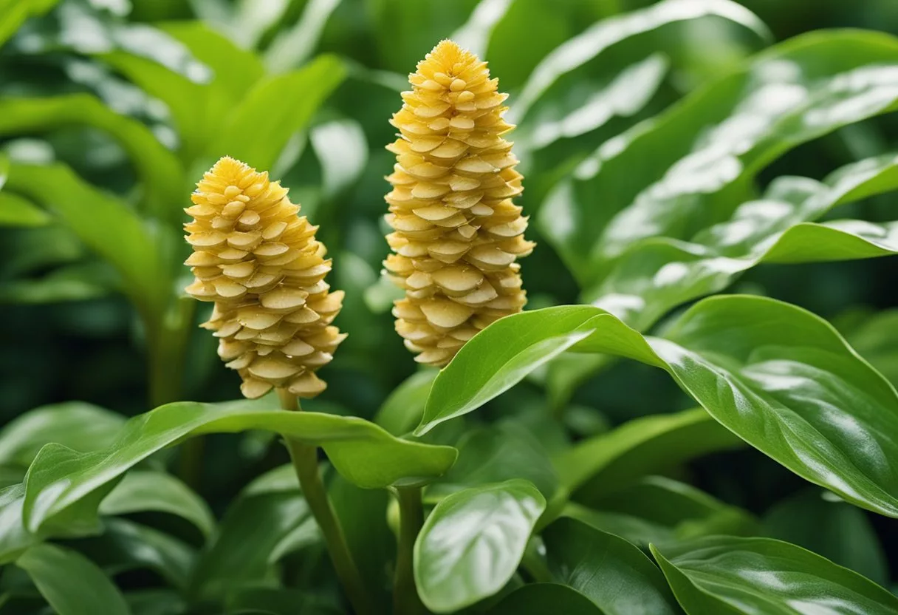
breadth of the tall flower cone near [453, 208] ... 7.4 cm.
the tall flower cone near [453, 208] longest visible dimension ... 17.7 cm.
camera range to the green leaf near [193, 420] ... 71.7 cm.
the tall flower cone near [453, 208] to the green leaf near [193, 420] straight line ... 18.2 cm.
